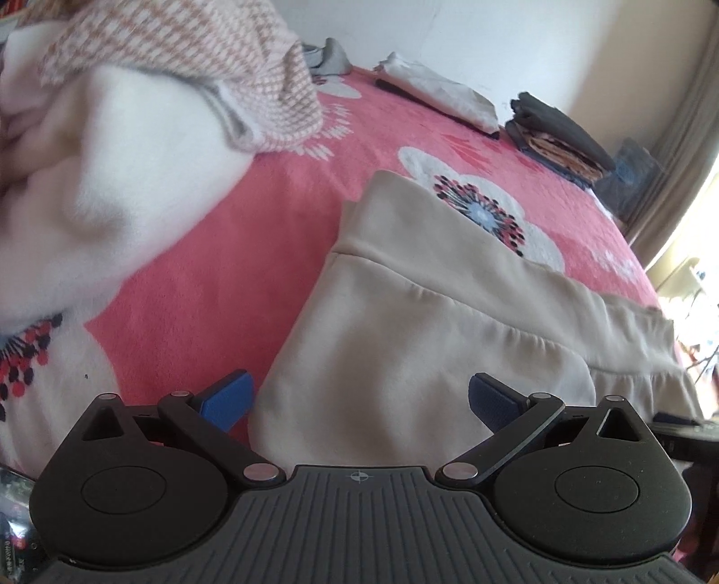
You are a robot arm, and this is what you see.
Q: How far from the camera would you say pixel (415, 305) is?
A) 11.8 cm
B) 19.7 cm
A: B)
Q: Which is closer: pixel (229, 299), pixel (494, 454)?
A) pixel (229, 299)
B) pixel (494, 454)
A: B)
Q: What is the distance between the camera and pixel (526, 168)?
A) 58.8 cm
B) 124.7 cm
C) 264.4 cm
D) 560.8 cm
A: A)
